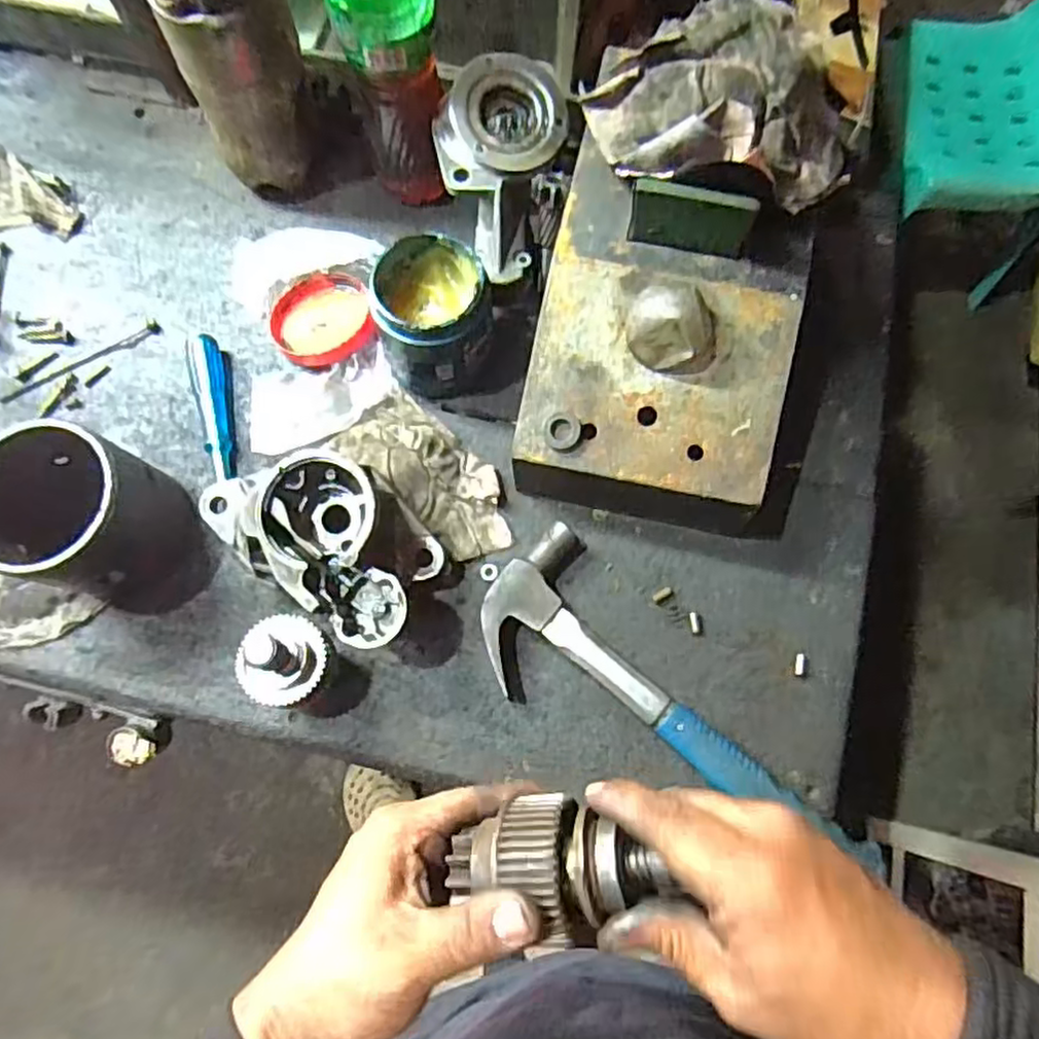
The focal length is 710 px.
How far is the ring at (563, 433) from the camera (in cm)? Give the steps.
Edges: (563, 413), (563, 452)
True size ≈ 2.8 cm
Size in pixels = 452 − 413 = 39 px
Depth = focal length × true size ÷ size in pixels = 710 × 2.8 ÷ 39 = 51.0 cm
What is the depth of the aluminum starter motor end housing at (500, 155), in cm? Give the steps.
Edges: (500, 52), (500, 286)
True size ≈ 19.7 cm
Size in pixels = 286 − 52 = 234 px
Depth = focal length × true size ÷ size in pixels = 710 × 19.7 ÷ 234 = 59.8 cm
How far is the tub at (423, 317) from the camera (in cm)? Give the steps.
Edges: (430, 233), (430, 400)
True size ≈ 13.3 cm
Size in pixels = 400 − 233 = 167 px
Depth = focal length × true size ÷ size in pixels = 710 × 13.3 ÷ 167 = 56.5 cm
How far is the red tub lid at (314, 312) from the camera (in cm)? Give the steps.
Edges: (269, 322), (375, 322)
True size ≈ 9.3 cm
Size in pixels = 375 − 269 = 106 px
Depth = focal length × true size ÷ size in pixels = 710 × 9.3 ÷ 106 = 62.3 cm
